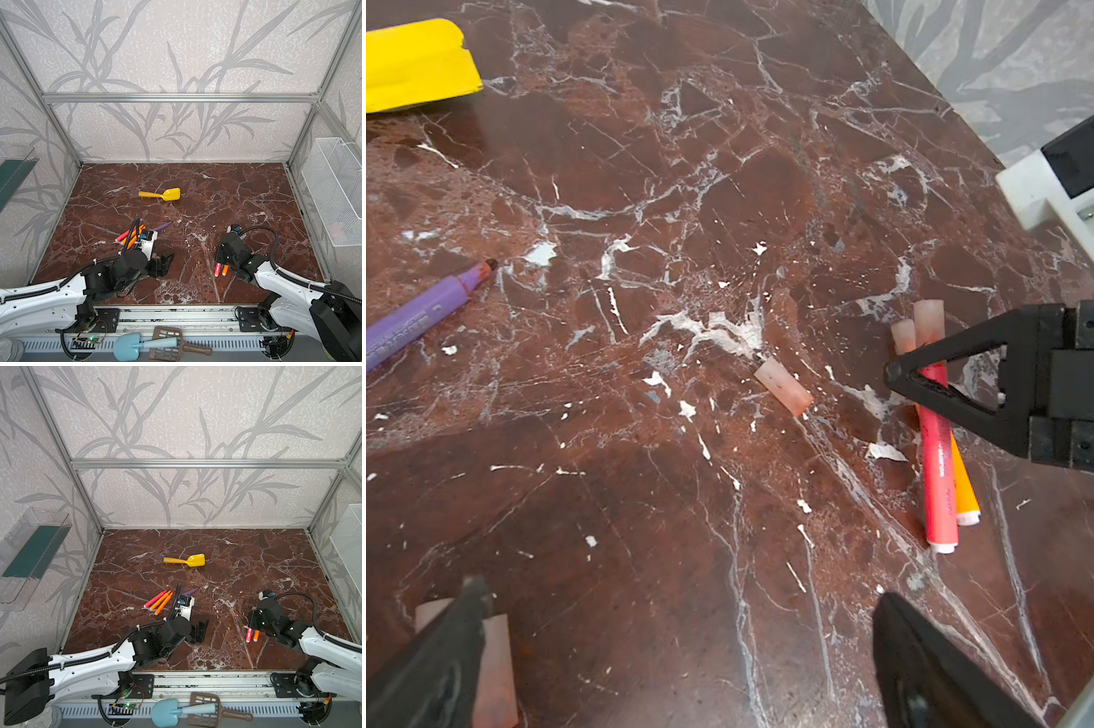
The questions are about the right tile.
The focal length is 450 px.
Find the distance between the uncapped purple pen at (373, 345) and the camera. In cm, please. 18.7 centimeters
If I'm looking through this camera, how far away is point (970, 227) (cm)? 47.5 centimeters
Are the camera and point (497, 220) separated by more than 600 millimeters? No
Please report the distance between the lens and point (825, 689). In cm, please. 21.6 centimeters
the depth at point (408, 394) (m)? 0.196 meters
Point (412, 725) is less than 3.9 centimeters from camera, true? No
